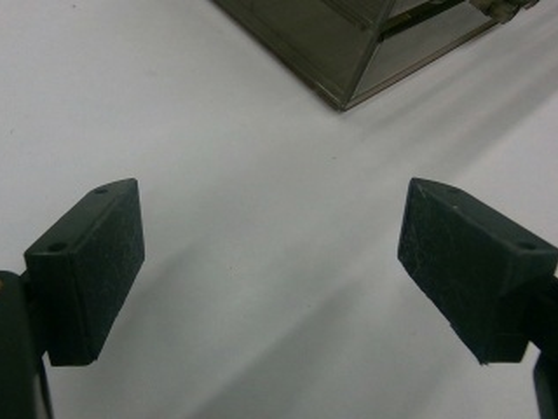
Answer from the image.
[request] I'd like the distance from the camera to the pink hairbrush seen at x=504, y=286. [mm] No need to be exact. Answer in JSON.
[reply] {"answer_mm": null}
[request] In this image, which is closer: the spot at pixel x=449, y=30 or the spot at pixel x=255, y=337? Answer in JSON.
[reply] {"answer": "spot at pixel x=255, y=337"}
